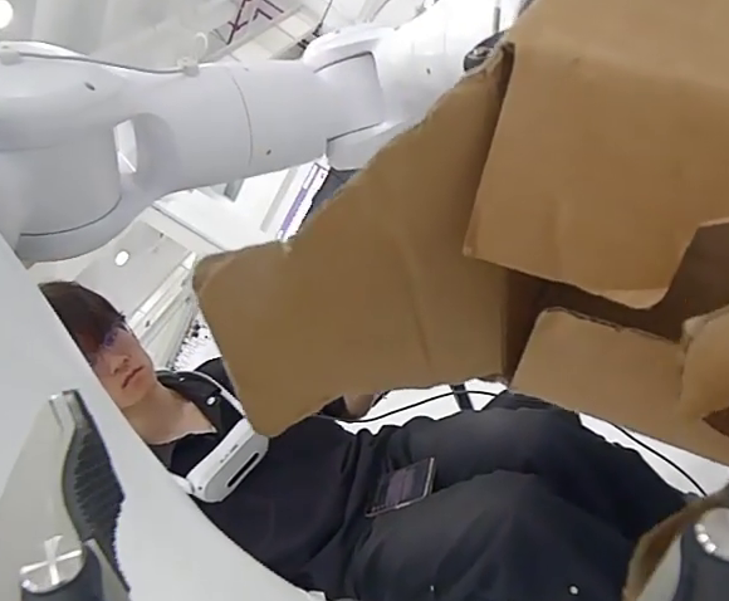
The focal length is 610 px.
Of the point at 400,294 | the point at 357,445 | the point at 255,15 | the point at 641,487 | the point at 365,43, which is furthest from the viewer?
the point at 255,15

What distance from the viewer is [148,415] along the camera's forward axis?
3.370ft

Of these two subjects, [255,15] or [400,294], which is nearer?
[400,294]

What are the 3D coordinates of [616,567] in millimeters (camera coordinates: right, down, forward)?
(326, 354, 738)

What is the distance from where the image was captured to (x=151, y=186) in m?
0.461

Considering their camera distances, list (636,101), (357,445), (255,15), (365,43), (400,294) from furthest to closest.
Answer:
(255,15) → (357,445) → (365,43) → (400,294) → (636,101)

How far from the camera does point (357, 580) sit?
3.041ft

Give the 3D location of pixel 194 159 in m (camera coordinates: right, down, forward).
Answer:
(-0.128, -0.101, 0.455)

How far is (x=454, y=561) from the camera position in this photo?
0.772 m

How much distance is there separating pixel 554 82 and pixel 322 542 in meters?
0.997

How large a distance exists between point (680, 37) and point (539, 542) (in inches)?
28.68

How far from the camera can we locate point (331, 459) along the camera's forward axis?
105.5 cm

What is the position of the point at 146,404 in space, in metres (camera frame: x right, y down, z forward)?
(-0.379, 0.178, 1.027)

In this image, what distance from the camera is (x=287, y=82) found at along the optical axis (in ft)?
1.562

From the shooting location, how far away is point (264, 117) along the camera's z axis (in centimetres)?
46.8

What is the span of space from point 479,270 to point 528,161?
0.025 m

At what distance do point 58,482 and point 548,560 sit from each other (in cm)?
74.4

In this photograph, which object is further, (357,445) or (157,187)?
(357,445)

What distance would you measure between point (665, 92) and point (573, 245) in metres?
0.028

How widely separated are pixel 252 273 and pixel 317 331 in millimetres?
17

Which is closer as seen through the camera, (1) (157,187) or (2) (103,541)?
(2) (103,541)

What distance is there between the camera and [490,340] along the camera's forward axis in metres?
0.127

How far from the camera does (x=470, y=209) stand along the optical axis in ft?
0.352
